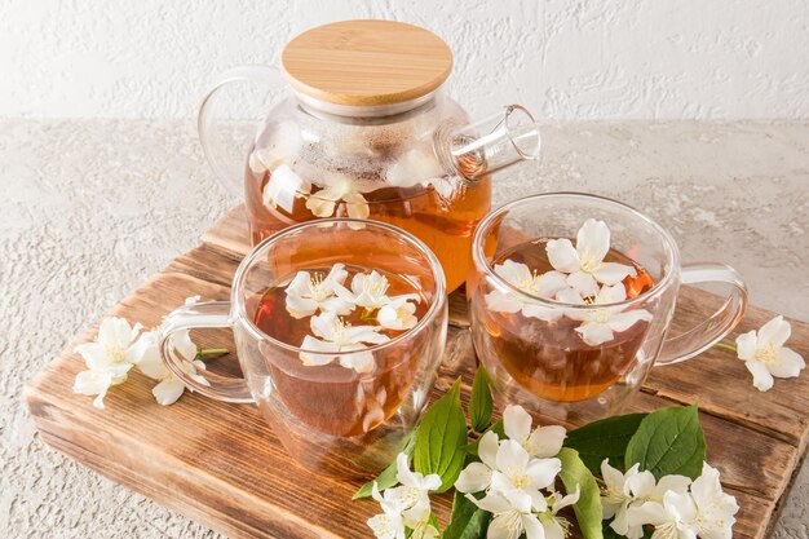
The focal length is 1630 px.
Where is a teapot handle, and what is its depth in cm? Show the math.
Location: (216, 136)
Endpoints: (217, 177), (243, 66)
Apparent size = sqrt((243 - 217)^2 + (177 - 66)^2) = 114 px
True size ≈ 6.2 cm
Depth = focal length * true size / apparent size = 1630 * 6.2 / 114 = 88.6 cm
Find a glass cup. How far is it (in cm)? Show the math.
Location: (326, 389)
Endpoints: (238, 268), (414, 425)
Apparent size = sqrt((414 - 238)^2 + (425 - 268)^2) = 236 px
True size ≈ 10.8 cm
Depth = focal length * true size / apparent size = 1630 * 10.8 / 236 = 74.6 cm
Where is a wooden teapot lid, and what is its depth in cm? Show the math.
Location: (366, 62)
Endpoints: (281, 63), (451, 61)
Apparent size = sqrt((451 - 281)^2 + (63 - 61)^2) = 170 px
True size ≈ 8.4 cm
Depth = focal length * true size / apparent size = 1630 * 8.4 / 170 = 80.5 cm
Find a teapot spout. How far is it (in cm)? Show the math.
Location: (489, 142)
Endpoints: (437, 155), (538, 129)
Apparent size = sqrt((538 - 437)^2 + (155 - 129)^2) = 104 px
True size ≈ 5.2 cm
Depth = focal length * true size / apparent size = 1630 * 5.2 / 104 = 81.5 cm
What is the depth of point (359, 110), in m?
0.781
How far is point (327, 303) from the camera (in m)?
0.748
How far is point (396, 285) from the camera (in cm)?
76.4
